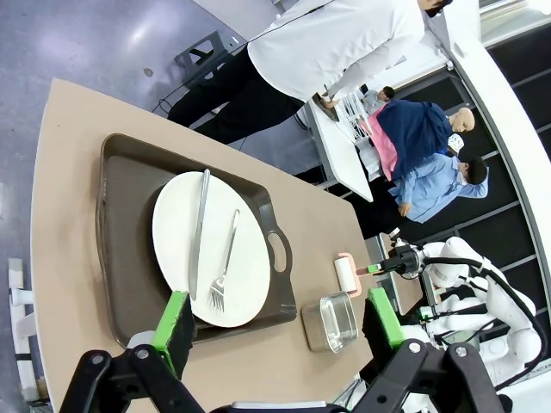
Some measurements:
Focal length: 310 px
Operator: Range to the tray at pixel (x=121, y=249)?
Robot: 0.362m.
Operator: i need the depth for point (x=404, y=315)
Robot: 1.955m.
Operator: Which one is deeper in the image, point (x=431, y=357) or point (x=20, y=166)?
Robot: Point (x=20, y=166).
Operator: Report the depth value at point (x=99, y=186).
Robot: 0.363m.
